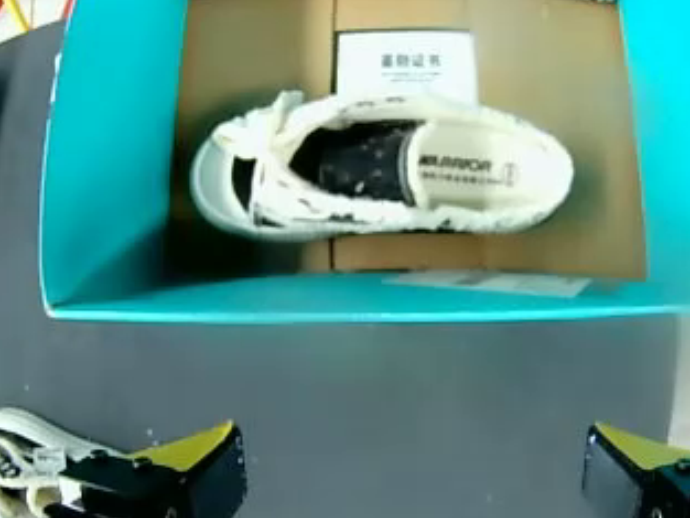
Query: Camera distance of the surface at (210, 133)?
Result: 366 mm.
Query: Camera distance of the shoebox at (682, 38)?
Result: 230 mm.
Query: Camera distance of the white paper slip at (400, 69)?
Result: 347 mm.
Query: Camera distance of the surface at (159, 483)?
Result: 76 mm.
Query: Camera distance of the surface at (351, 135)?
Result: 284 mm.
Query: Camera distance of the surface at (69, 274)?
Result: 241 mm.
